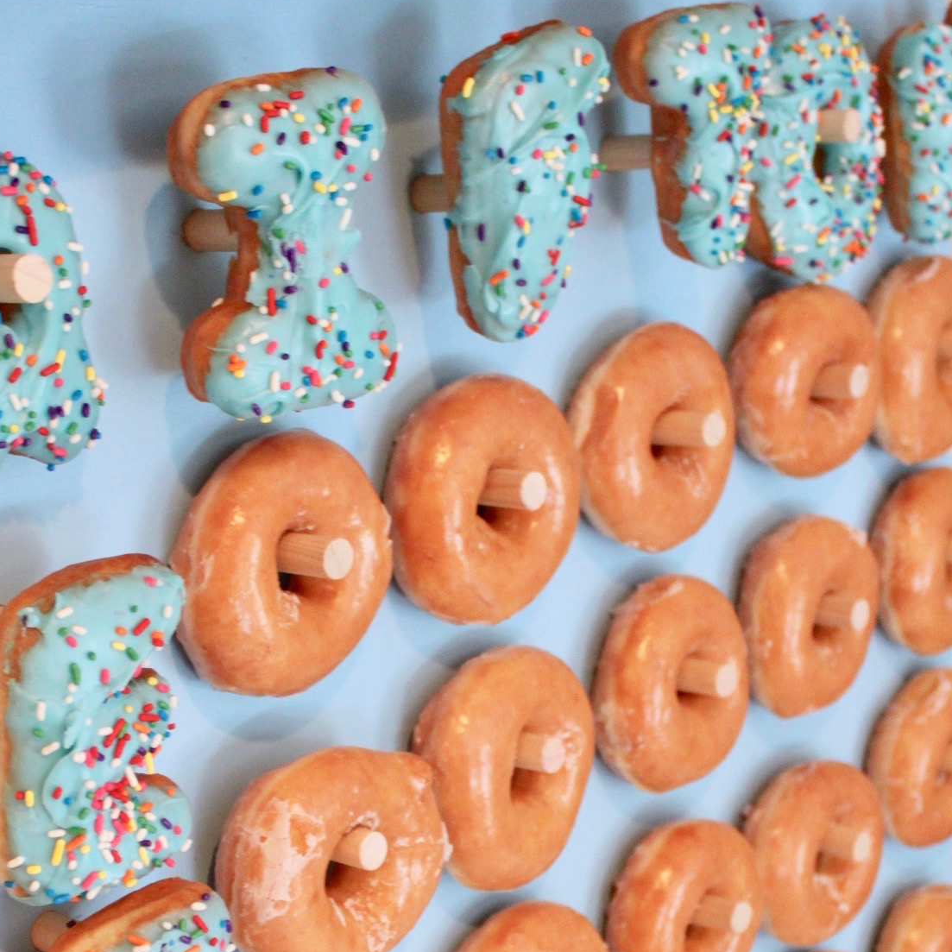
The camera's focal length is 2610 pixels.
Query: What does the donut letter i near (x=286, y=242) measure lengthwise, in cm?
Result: 11.6
